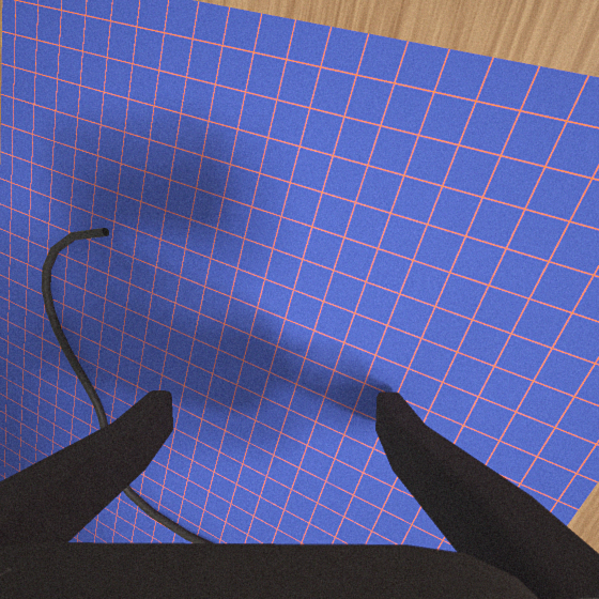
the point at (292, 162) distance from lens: 14 cm
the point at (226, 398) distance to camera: 17 cm
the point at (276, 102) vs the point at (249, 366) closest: the point at (276, 102)
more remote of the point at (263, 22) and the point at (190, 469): the point at (190, 469)
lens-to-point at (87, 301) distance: 19 cm
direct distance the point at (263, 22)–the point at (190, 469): 21 cm
